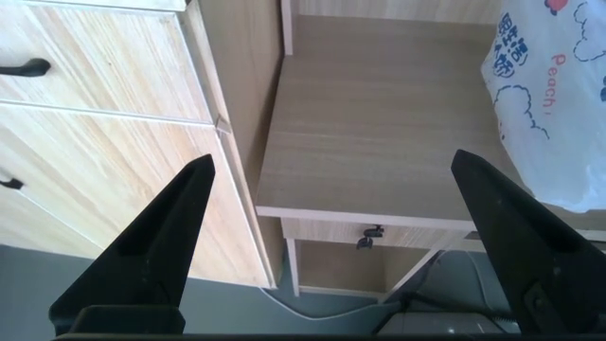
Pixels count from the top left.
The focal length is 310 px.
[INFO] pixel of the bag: x=559, y=104
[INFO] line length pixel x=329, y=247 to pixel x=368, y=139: 57.6 centimetres.
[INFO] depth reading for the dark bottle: No dark bottle visible.
